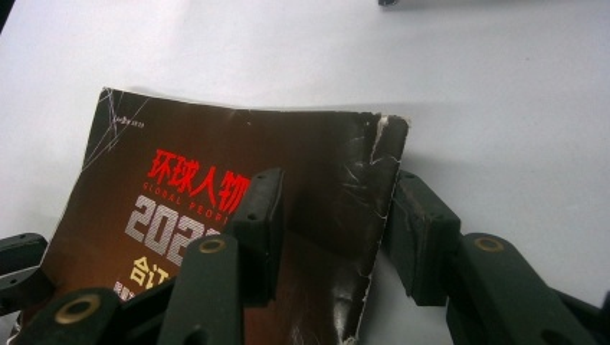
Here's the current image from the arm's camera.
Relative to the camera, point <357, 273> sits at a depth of 8.7 cm.
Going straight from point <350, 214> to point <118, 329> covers 6.1 cm.
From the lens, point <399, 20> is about 12.9 cm away.
